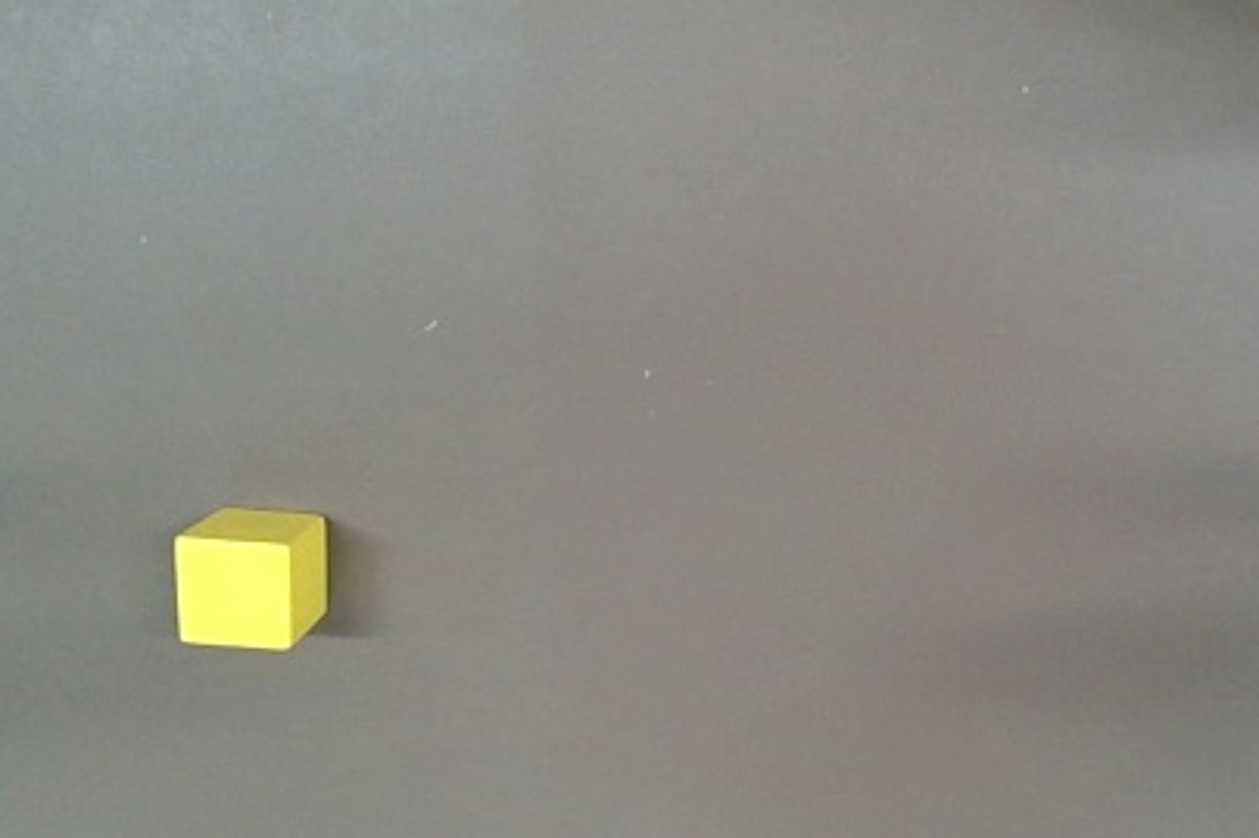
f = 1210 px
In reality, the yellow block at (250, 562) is 6 centimeters wide.
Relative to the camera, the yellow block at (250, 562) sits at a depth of 52 centimeters.
